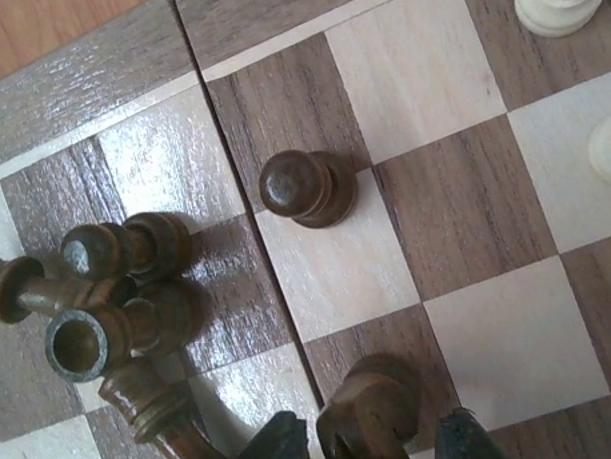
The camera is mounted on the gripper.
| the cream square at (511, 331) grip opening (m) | 0.029 |
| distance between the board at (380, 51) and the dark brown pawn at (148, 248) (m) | 0.063 |
